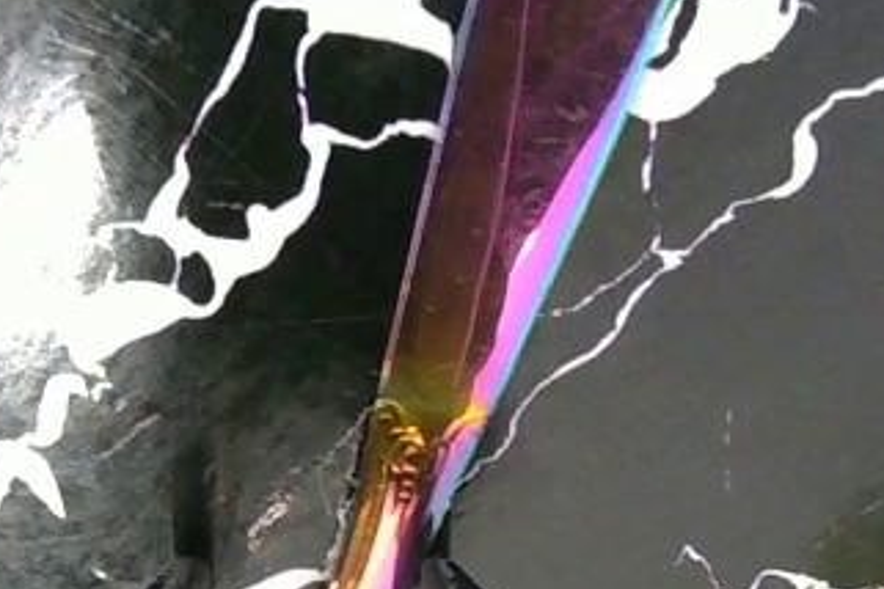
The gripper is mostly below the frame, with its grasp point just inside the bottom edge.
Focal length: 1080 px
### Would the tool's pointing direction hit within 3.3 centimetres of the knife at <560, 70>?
no

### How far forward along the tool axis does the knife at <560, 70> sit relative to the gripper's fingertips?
1.7 centimetres

